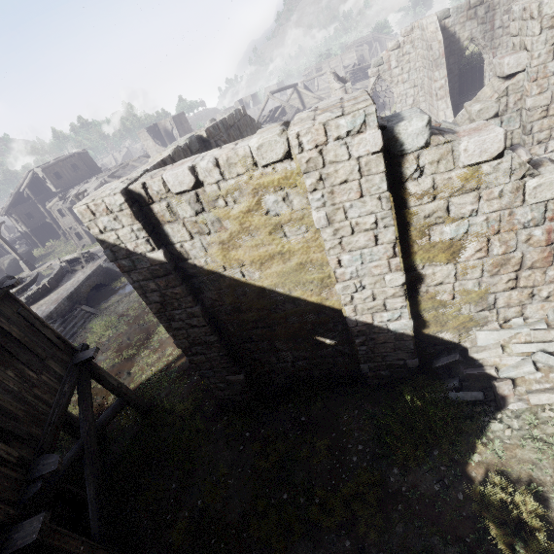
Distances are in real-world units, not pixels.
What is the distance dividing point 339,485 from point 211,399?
563 cm

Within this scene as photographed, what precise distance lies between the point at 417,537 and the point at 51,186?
49.0 m

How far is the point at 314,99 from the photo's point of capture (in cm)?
3756

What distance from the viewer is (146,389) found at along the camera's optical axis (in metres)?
13.4

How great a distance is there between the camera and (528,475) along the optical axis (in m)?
5.19

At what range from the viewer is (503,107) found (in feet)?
28.5

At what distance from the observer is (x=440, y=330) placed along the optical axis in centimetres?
716

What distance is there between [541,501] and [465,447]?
3.88 feet

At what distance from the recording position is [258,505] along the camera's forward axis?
7.37 meters

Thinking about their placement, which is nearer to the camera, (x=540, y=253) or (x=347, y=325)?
(x=540, y=253)

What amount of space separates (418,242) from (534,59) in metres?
6.19

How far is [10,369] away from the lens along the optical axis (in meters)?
7.02

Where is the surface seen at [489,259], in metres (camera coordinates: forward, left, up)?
(5.98, -4.08, 0.34)

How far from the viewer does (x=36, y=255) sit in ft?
133

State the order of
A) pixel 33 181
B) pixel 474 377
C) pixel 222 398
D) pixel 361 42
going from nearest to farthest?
pixel 474 377, pixel 222 398, pixel 33 181, pixel 361 42

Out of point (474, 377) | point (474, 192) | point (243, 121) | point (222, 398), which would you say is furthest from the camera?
point (243, 121)

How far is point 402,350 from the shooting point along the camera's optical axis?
730 cm

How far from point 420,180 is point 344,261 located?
191 cm

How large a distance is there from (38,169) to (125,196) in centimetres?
4322

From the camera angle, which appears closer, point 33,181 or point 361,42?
point 33,181

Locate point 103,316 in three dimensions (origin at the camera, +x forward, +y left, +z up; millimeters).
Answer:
(19961, 11160, -2533)

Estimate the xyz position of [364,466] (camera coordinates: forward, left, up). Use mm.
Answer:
(6574, -1876, -4034)
